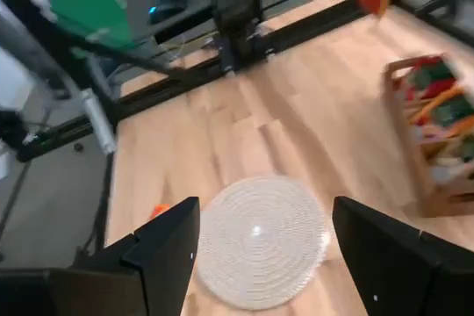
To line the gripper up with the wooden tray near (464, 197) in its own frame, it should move 24 cm to the right and 10 cm down.
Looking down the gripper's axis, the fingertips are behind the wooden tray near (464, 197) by 19 cm.
